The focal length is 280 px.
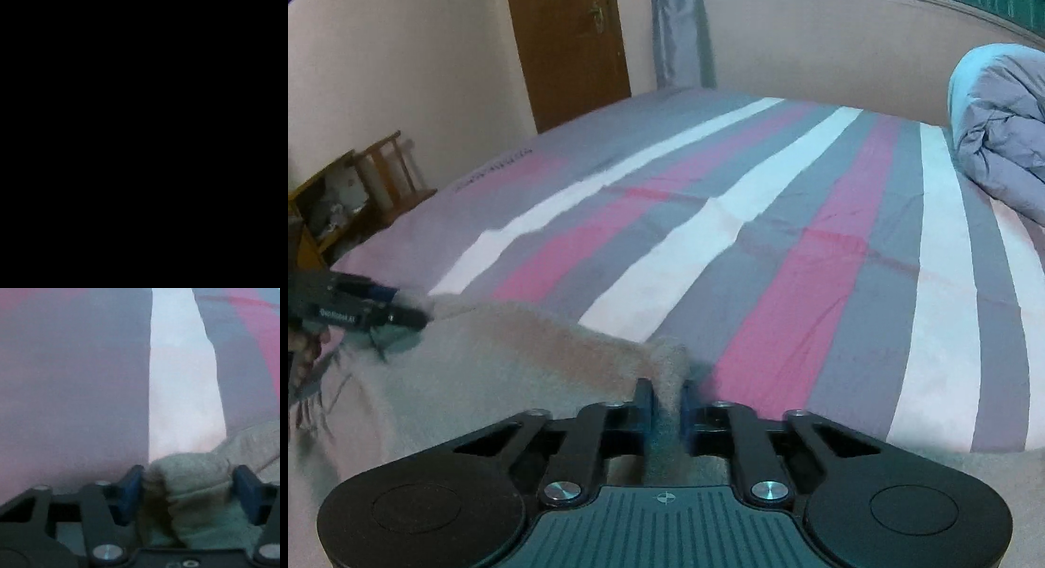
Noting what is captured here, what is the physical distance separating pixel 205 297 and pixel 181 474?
0.902 ft

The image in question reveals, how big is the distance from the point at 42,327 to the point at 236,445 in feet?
0.691

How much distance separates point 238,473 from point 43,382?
0.501 ft

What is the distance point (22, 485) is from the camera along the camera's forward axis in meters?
0.147

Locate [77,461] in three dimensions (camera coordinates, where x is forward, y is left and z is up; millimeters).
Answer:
(160, 36, -20)

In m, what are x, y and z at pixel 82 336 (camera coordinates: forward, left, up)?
(0.246, 0.055, 0.082)

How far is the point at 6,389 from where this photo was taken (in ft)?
0.638

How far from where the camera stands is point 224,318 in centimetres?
28.6

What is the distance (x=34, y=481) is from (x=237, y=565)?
0.123 m

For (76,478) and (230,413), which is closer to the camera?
(76,478)

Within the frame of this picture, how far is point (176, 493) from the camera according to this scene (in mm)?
131

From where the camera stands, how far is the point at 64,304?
0.946 ft

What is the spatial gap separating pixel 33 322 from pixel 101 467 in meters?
0.184

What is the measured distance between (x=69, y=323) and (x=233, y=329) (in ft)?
0.560

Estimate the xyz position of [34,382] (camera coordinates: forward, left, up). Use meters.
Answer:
(0.202, 0.081, 0.033)

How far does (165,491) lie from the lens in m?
0.135

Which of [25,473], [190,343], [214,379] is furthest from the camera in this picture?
[190,343]

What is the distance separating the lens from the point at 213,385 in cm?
21.1

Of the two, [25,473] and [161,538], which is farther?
[25,473]

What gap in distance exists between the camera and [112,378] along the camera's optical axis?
0.209 m

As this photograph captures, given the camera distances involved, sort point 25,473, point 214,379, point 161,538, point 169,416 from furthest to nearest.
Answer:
point 214,379 → point 169,416 → point 25,473 → point 161,538

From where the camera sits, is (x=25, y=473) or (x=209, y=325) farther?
(x=209, y=325)

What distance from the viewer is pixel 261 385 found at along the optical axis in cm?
21.3
